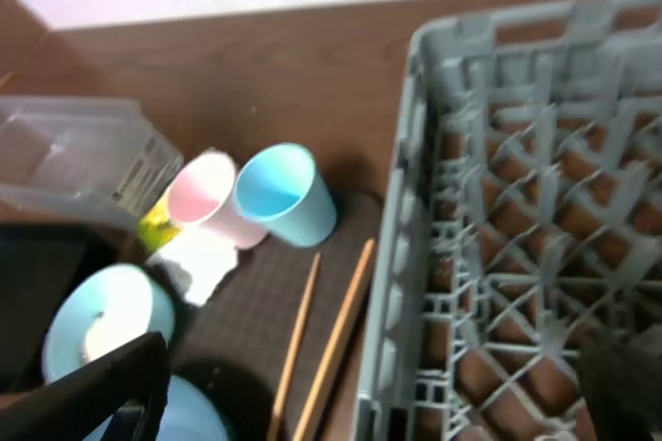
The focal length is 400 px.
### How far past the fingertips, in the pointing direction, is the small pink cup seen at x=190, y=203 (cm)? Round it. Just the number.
28

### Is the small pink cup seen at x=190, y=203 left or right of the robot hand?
left

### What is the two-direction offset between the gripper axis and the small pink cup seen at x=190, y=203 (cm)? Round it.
18 left, then 8 down

